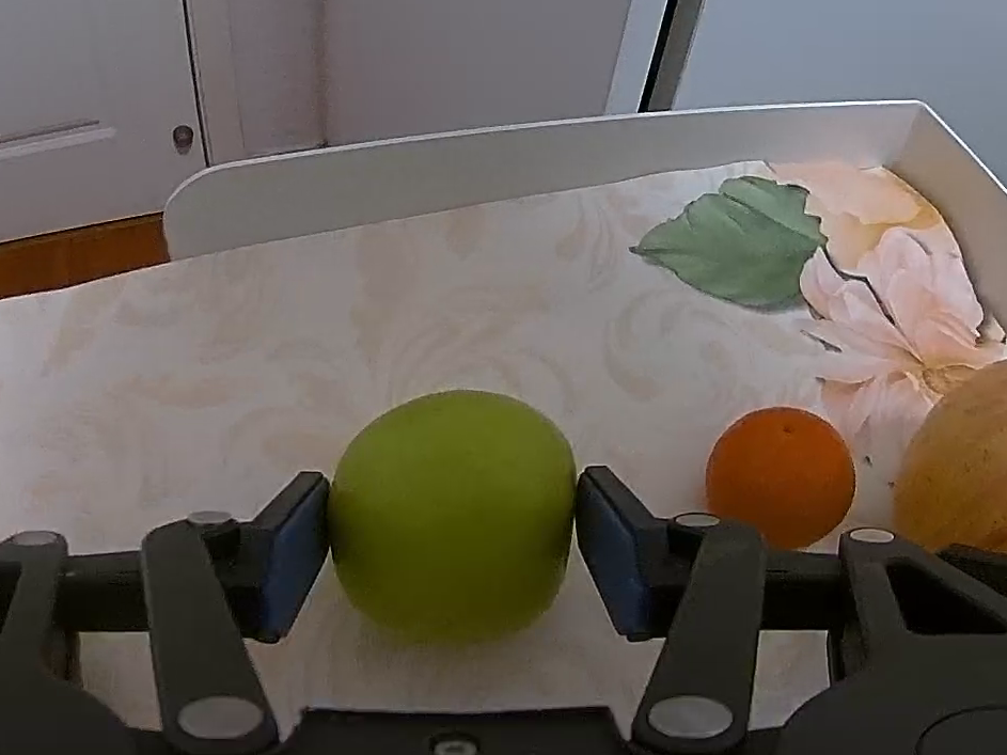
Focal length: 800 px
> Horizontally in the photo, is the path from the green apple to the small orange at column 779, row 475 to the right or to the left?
Right
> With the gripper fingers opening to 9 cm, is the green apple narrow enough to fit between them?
Yes
